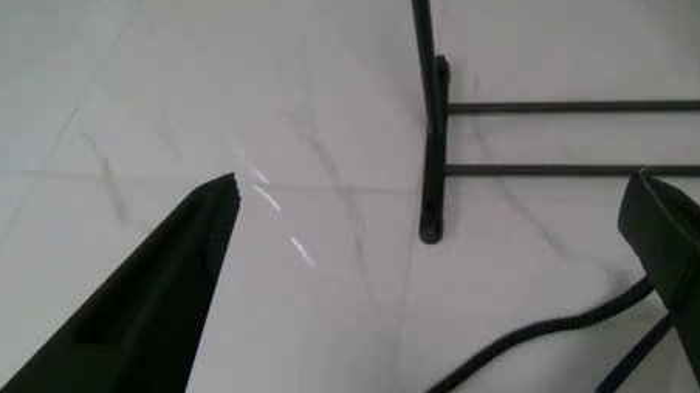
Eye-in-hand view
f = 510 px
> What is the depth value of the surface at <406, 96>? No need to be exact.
Looks like 100 cm.
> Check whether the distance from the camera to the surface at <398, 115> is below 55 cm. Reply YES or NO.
NO
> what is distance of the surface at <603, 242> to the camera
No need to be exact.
It's about 77 cm away.
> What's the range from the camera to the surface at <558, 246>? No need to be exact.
Depth: 78 cm.
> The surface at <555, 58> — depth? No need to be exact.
I'd say 98 cm.
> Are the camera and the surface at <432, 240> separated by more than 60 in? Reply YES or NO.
NO
